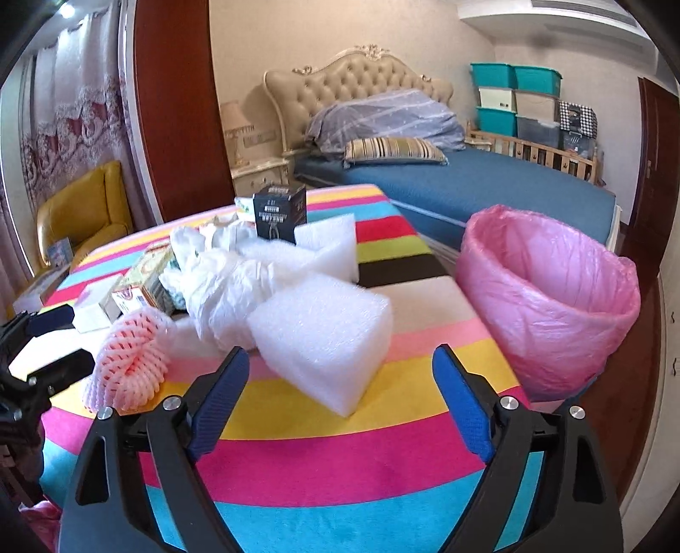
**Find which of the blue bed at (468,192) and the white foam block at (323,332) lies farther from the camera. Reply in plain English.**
the blue bed

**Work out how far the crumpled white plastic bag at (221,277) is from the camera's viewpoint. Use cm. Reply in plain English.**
Roughly 16.2 cm.

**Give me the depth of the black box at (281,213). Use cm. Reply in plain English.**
It's about 22.9 cm away.

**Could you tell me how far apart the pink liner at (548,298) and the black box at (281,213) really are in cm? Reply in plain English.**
Best guess: 24.0 cm.

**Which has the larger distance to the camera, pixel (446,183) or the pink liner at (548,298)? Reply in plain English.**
Pixel (446,183) is the farther one.

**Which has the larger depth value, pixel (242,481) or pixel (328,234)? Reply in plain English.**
Pixel (328,234) is farther.

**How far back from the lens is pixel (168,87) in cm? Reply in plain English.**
Close to 51.1 cm.

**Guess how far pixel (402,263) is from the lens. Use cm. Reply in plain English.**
I'd estimate 26.9 cm.

